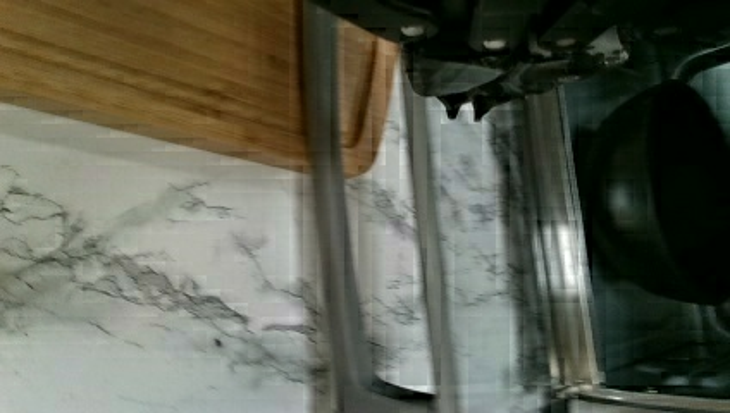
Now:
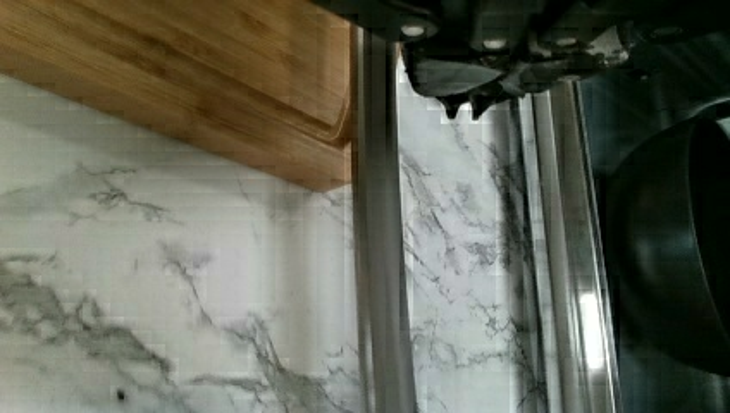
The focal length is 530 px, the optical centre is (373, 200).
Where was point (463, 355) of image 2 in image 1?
[471, 296]
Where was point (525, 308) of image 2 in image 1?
[522, 254]
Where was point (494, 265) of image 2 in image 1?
[494, 221]
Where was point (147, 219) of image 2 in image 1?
[220, 217]
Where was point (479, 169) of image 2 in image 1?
[479, 140]
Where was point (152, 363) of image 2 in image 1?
[236, 319]
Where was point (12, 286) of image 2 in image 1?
[139, 274]
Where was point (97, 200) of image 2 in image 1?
[185, 208]
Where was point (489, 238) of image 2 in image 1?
[489, 198]
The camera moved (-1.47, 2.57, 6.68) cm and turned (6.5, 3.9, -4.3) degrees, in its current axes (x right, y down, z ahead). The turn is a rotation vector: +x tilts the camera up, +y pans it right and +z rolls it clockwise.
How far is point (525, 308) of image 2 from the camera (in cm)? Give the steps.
In image 1: (522, 254)
Lens distortion: small
With the camera's turn undone = (522, 254) rotated by (-6.5, -3.9, 4.3) degrees = (480, 324)
Parallax in x = 480 − 525 = -45 px
Pixels from centre = 480 − 373 = 107 px
Depth = (focal length × move right − pixels from centre × move ahead) / parallax = (530 × (-1.47) − 107 × 6.68) / (-45) = (-779.1 − 714.76) / (-45) = -1493.86 / (-45) = 33.2 cm
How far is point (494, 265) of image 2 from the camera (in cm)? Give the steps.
In image 1: (494, 221)
Lens distortion: small
With the camera's turn undone = (494, 221) rotated by (-6.5, -3.9, 4.3) degrees = (454, 289)
Parallax in x = 454 − 494 = -40 px
Pixels from centre = 454 − 373 = 81 px
Depth = (focal length × move right − pixels from centre × move ahead) / parallax = (530 × (-1.47) − 81 × 6.68) / (-40) = (-779.1 − 541.08) / (-40) = -1320.18 / (-40) = 33.0 cm
